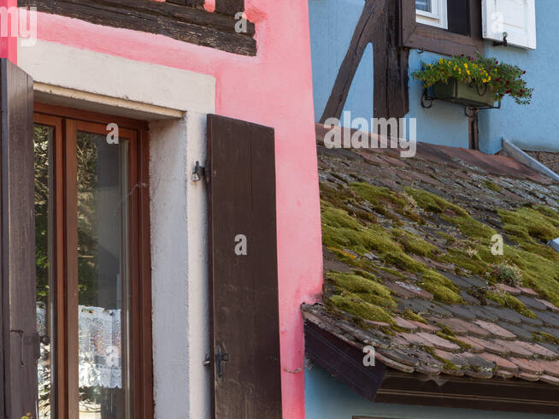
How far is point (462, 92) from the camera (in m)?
19.84
